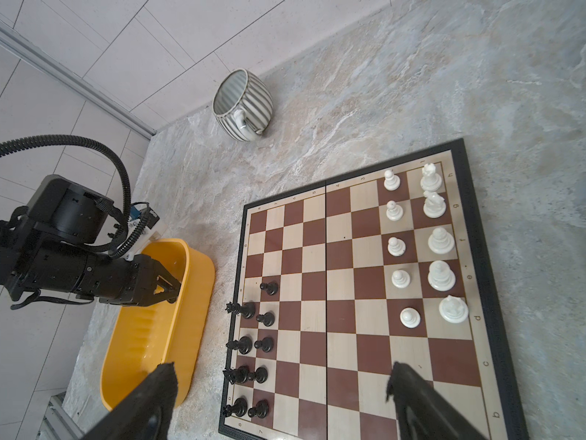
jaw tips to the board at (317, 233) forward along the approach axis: 0.213 m
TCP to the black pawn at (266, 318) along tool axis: 0.163 m
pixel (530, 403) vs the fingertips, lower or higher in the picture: Lower
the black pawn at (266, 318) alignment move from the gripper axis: Left: 0.015 m, down: 0.127 m
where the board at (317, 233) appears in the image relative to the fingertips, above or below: Above
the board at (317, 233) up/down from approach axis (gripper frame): Down: 0.046 m
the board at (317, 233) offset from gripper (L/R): Right: 0.048 m
